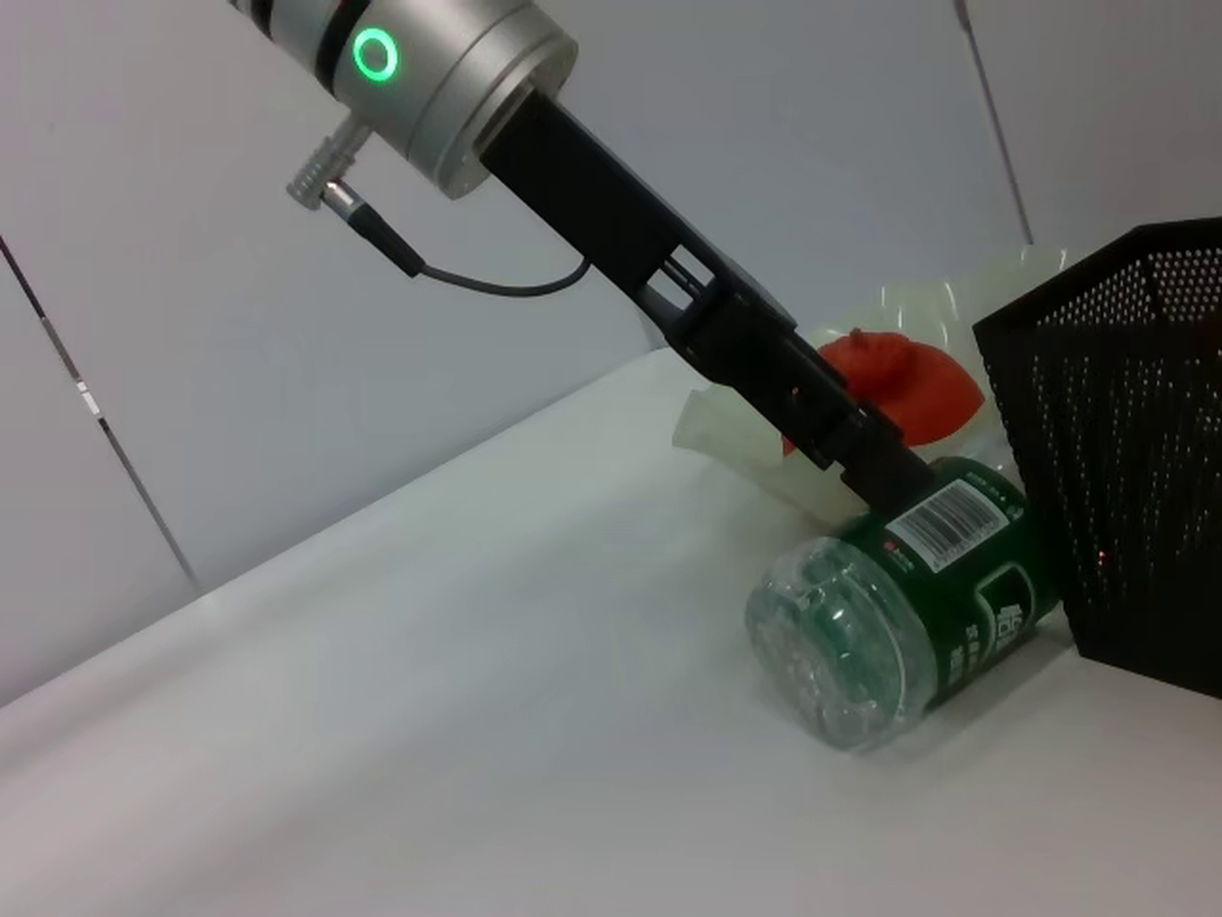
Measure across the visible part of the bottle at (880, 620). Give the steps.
Real size ≈ 9.9 cm
Endpoints: (777, 684), (1034, 526)
Apparent size = √((1034 − 777)² + (684 − 526)²) = 302 px
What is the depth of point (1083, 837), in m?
0.28
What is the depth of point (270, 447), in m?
0.84
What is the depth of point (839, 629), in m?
0.33
